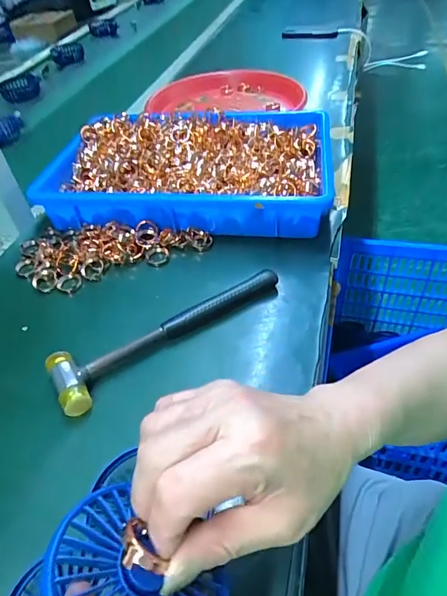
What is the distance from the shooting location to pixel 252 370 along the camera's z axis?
37.4cm

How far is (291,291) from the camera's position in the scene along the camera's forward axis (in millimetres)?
443

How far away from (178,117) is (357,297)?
0.742 metres

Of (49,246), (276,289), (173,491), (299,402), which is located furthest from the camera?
(49,246)

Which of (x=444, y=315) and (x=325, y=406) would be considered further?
(x=444, y=315)

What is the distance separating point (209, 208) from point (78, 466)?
0.293 m

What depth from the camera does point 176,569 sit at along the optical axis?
176 millimetres

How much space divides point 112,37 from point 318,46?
21.62 inches

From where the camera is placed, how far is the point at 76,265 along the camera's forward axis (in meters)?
0.475

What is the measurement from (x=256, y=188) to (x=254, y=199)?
0.038 metres

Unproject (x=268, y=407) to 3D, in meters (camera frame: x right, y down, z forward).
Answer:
(0.022, 0.053, 0.200)

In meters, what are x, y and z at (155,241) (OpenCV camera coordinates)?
(-0.083, -0.070, 0.505)

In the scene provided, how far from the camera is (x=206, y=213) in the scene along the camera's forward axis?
47.9 cm

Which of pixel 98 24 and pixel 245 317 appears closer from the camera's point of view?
pixel 245 317

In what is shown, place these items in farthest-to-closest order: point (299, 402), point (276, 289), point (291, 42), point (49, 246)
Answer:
1. point (291, 42)
2. point (49, 246)
3. point (276, 289)
4. point (299, 402)

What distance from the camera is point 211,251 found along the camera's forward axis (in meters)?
0.500

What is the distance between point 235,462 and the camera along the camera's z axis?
0.563 ft

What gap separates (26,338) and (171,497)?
0.317m

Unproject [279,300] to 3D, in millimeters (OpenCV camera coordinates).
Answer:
(59, 2, 434)

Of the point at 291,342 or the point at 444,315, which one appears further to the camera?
the point at 444,315

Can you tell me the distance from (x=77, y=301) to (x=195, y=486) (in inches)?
13.28

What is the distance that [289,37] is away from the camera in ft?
3.412

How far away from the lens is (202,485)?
0.552 ft
